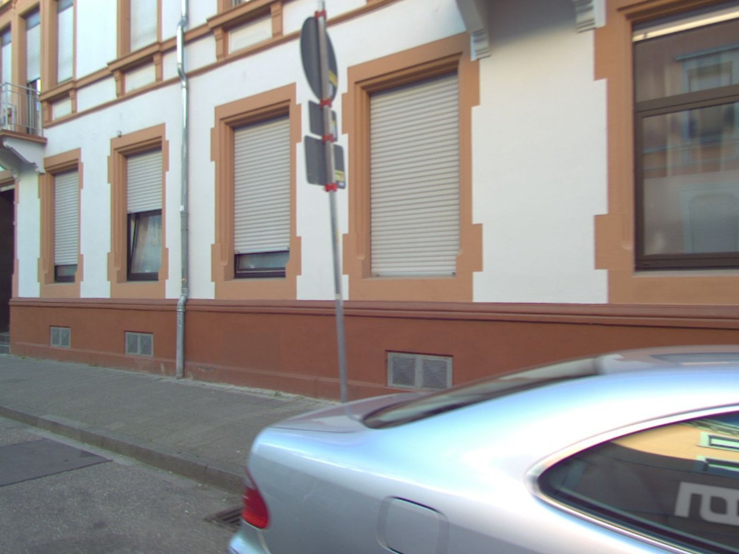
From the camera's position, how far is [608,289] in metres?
5.00

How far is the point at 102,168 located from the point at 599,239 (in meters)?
8.27

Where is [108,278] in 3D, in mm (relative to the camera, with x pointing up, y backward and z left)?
(-35, -9199, 4654)

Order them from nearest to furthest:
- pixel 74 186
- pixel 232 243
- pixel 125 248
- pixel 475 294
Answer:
pixel 475 294 → pixel 232 243 → pixel 125 248 → pixel 74 186

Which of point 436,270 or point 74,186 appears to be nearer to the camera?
point 436,270

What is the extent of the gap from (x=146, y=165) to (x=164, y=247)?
1.41 m

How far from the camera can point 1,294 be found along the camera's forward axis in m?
12.2

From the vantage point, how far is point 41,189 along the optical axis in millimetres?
10559

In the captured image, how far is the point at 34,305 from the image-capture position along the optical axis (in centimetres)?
1049

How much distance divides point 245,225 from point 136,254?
9.85ft

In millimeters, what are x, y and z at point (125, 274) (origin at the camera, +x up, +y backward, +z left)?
(49, -9301, 4380)

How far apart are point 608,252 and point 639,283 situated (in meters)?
0.36

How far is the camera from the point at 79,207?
32.0 feet

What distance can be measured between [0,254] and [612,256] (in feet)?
43.1

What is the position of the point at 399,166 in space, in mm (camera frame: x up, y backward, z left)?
(1264, -6376, -349)

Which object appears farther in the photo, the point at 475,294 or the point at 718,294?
the point at 475,294

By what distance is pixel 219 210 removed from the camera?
772 cm

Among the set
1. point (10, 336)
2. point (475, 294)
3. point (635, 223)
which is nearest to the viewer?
point (635, 223)

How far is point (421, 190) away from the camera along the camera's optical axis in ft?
20.4

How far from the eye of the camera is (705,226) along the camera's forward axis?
4878mm

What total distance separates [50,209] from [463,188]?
9.01 meters

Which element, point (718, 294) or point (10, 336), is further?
point (10, 336)

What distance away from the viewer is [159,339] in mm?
8351
